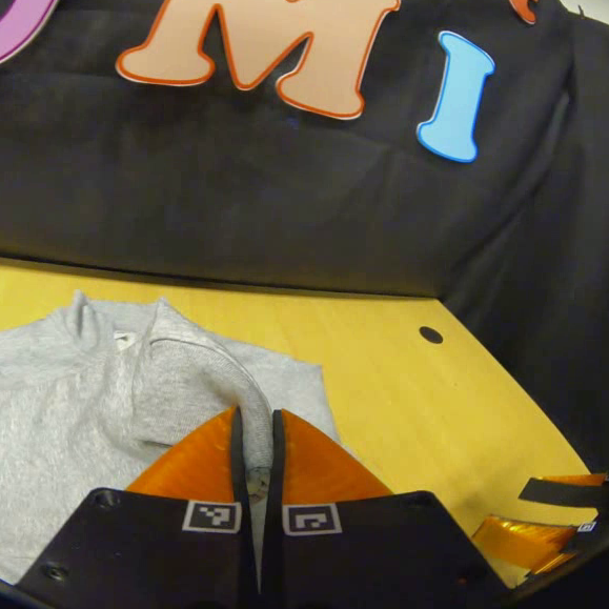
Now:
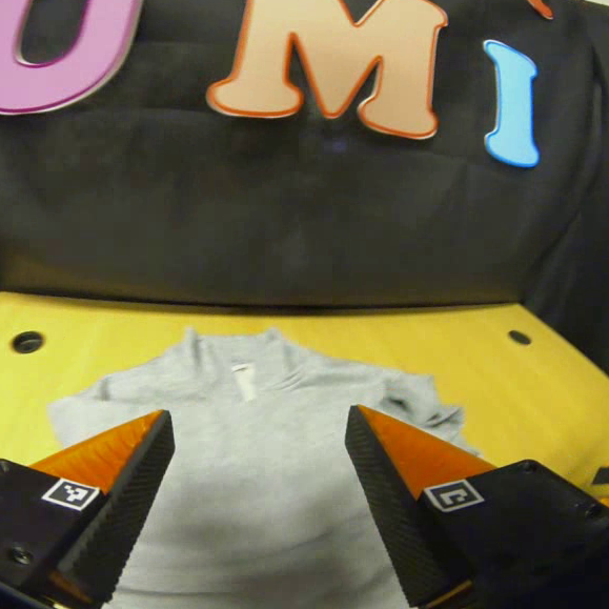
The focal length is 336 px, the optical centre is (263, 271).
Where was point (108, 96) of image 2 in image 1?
[27, 61]
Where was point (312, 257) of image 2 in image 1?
[211, 230]
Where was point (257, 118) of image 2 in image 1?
[163, 86]
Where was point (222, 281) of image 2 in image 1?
[118, 248]
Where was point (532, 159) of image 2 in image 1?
[469, 154]
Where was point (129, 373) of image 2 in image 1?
[11, 334]
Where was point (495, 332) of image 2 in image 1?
[405, 326]
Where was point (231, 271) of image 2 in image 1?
[128, 239]
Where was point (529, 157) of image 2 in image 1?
[465, 151]
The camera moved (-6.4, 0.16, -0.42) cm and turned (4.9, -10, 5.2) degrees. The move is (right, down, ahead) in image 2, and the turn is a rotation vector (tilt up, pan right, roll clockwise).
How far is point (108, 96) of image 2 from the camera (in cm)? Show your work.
Same point in image 1: (27, 61)
Lens distortion: too large to triangulate
Depth ≈ 31.9 cm
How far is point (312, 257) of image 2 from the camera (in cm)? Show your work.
Same point in image 1: (211, 230)
Lens distortion: too large to triangulate
Depth ≈ 46.1 cm
